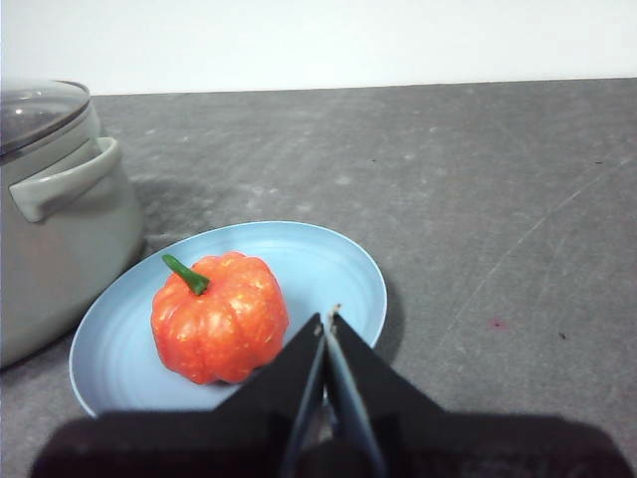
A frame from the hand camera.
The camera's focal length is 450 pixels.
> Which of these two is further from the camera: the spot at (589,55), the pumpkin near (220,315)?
spot at (589,55)
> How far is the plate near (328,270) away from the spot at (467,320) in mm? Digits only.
106
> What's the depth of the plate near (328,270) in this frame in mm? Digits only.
341
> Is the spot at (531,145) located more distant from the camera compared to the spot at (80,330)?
Yes
